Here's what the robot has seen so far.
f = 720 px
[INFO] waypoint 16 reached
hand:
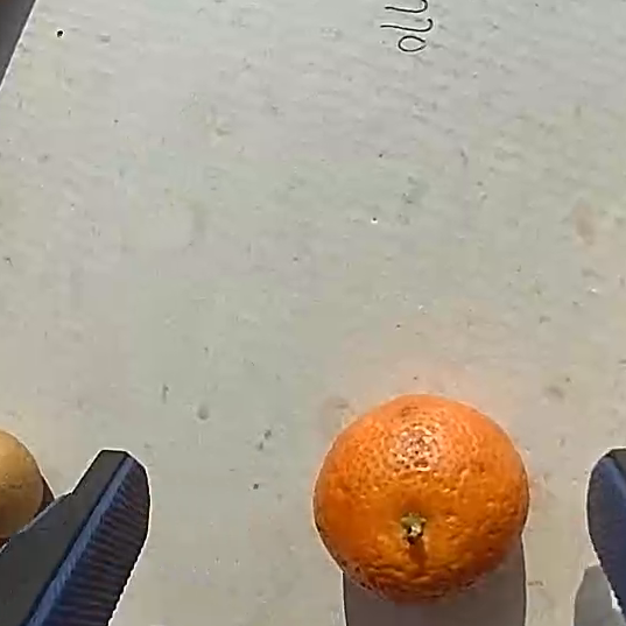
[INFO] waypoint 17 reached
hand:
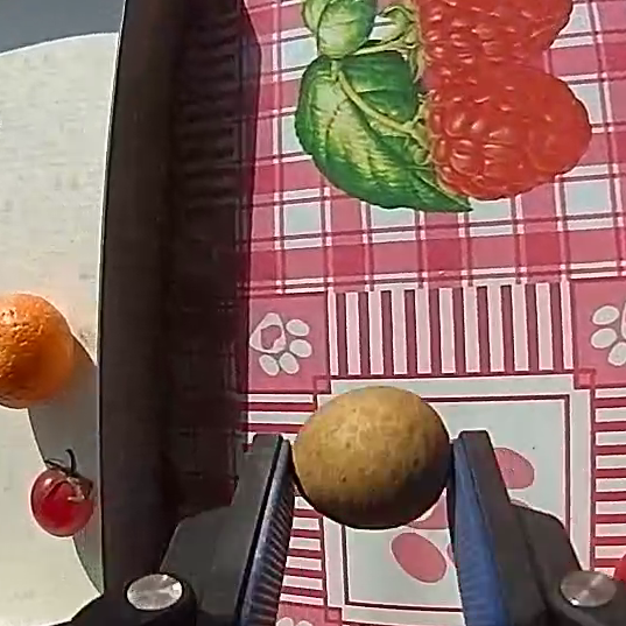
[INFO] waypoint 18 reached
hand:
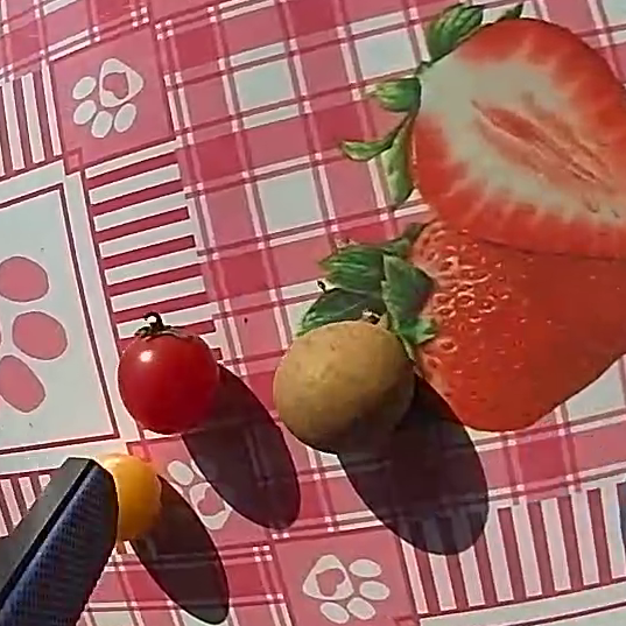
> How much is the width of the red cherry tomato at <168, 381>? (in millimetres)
22
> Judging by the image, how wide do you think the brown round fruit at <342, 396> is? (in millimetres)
28
